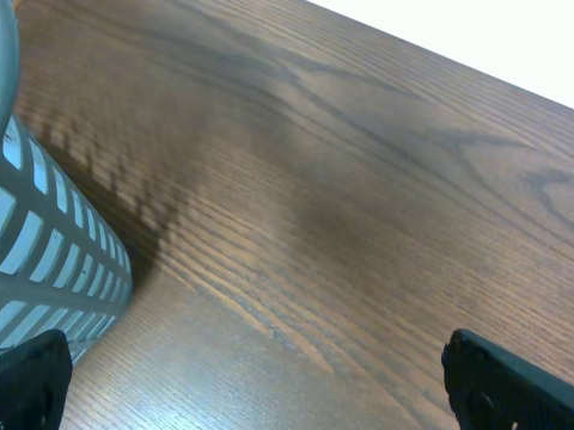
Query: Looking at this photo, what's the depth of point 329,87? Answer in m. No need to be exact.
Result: around 0.42 m
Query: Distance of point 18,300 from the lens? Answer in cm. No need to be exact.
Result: around 16 cm
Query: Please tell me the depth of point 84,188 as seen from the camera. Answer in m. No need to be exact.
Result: around 0.37 m
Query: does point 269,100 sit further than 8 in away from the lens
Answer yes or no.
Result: yes
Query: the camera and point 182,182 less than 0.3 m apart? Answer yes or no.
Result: no
